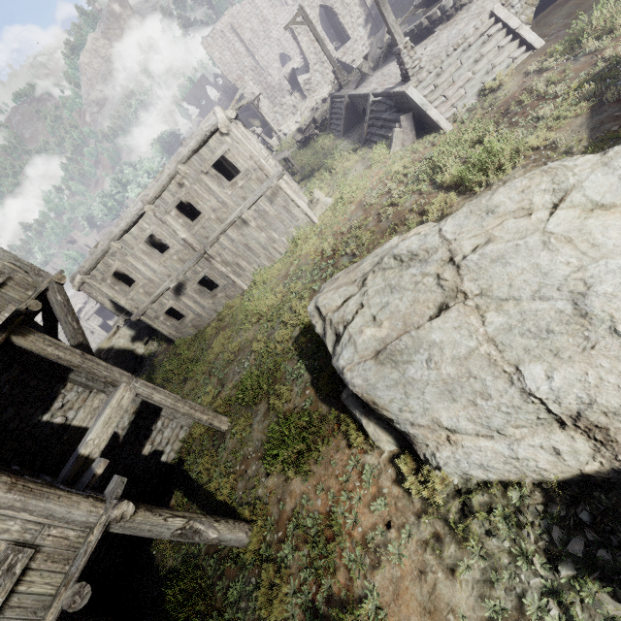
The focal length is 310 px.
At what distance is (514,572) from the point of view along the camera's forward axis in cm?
377

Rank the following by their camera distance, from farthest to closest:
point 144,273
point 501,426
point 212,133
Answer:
point 144,273
point 212,133
point 501,426

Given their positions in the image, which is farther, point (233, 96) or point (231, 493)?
point (233, 96)

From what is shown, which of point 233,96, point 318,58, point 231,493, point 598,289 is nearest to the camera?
point 598,289

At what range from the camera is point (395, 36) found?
1161 cm

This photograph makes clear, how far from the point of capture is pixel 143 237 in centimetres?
1305

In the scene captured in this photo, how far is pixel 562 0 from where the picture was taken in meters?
11.4

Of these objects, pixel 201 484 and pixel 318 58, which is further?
pixel 318 58

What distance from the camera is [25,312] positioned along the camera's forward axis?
6676 millimetres

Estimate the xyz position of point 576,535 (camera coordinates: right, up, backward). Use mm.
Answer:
(3098, -2613, -3611)

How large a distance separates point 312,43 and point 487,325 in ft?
125

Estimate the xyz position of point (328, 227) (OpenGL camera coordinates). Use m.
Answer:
(0.75, 3.47, -12.98)

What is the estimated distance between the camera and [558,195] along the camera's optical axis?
160 inches

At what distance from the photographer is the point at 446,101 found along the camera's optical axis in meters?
11.6

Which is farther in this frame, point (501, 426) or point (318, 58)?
point (318, 58)

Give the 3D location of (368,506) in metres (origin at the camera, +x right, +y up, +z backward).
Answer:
(0.99, -3.38, -5.34)

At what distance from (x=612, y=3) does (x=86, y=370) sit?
1702 centimetres

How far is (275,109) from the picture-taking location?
3369 cm

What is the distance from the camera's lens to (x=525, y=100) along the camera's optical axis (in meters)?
9.20

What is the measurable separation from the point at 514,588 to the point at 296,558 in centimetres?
352

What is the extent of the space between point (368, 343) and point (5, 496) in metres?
5.51

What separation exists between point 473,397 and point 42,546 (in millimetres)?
6289

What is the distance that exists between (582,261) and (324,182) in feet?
48.0
